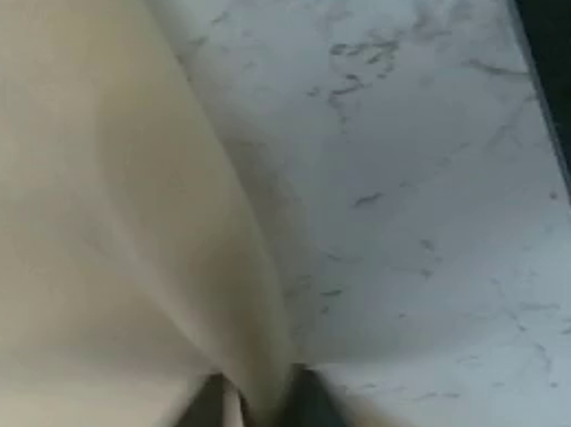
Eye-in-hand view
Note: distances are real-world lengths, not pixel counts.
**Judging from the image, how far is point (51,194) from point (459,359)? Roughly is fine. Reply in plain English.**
distance from point (51,194) to point (459,359) is roughly 3 in

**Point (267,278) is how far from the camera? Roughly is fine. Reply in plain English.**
Relative to the camera, point (267,278) sits at a depth of 6 in.

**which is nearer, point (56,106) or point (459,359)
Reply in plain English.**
Comparing point (56,106) and point (459,359), the smaller distance from the camera belongs to point (56,106).

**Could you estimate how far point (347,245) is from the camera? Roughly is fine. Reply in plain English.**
Relative to the camera, point (347,245) sits at a depth of 5 in.

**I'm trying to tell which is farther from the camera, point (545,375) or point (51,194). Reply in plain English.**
Comparing point (545,375) with point (51,194), the object at greater depth is point (545,375).

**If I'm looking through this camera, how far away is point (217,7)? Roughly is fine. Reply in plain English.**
Point (217,7) lies at roughly 4 in from the camera.

